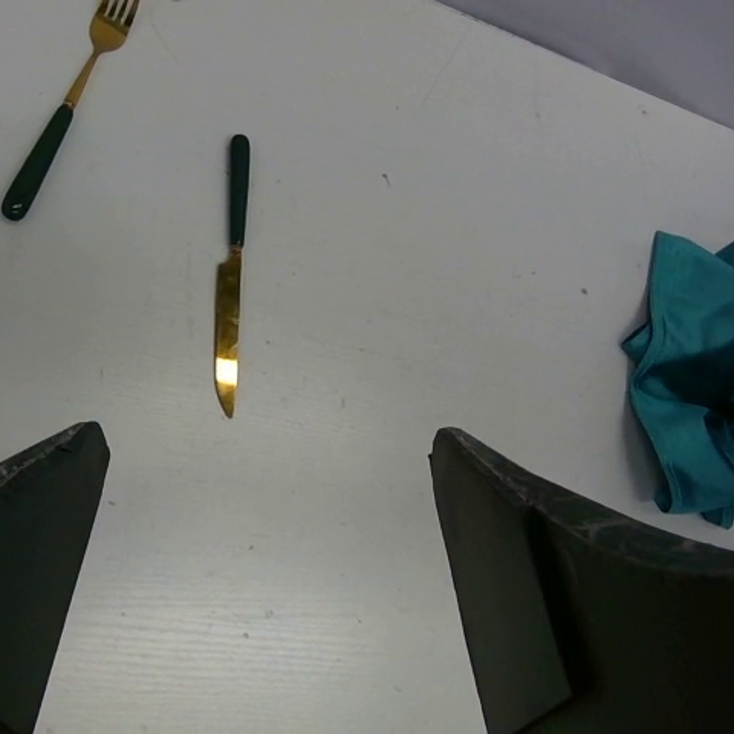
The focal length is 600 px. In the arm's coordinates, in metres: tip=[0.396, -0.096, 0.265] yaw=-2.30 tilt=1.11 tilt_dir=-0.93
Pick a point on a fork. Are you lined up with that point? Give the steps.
Fork: at (116, 34)
Where the gripper would land, going straight down: (136, 467)
Error right in the picture ~ -0.028 m
Error up in the picture ~ 0.288 m
Picture right, in the arm's axes = (cos(yaw), sin(yaw)) = (cos(-2.30), sin(-2.30)) = (-0.666, -0.746)
Picture up, in the arm's axes = (-sin(yaw), cos(yaw)) = (0.746, -0.666)
Move = error right * picture right + error up * picture up = -0.028 * (-0.666, -0.746) + 0.288 * (0.746, -0.666) = (0.233, -0.171) m
New position = tip + move = (0.396, -0.096) + (0.233, -0.171) = (0.629, -0.267) m
Distance to move = sqrt(0.233**2 + (-0.171)**2) = 0.289 m
Lined up (within 0.02 m)? 0.289 >= 0.02, so no
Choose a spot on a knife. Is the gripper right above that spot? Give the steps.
Knife: at (228, 274)
Where the gripper would land, going straight down: (136, 467)
Error right in the picture ~ 0.054 m
Error up in the picture ~ 0.130 m
Picture right, in the arm's axes = (cos(yaw), sin(yaw)) = (cos(-2.30), sin(-2.30)) = (-0.666, -0.746)
Picture up, in the arm's axes = (-sin(yaw), cos(yaw)) = (0.746, -0.666)
Move = error right * picture right + error up * picture up = 0.054 * (-0.666, -0.746) + 0.130 * (0.746, -0.666) = (0.061, -0.127) m
New position = tip + move = (0.396, -0.096) + (0.061, -0.127) = (0.457, -0.223) m
Distance to move = sqrt(0.061**2 + (-0.127)**2) = 0.141 m
Lined up (within 0.02 m)? 0.141 >= 0.02, so no
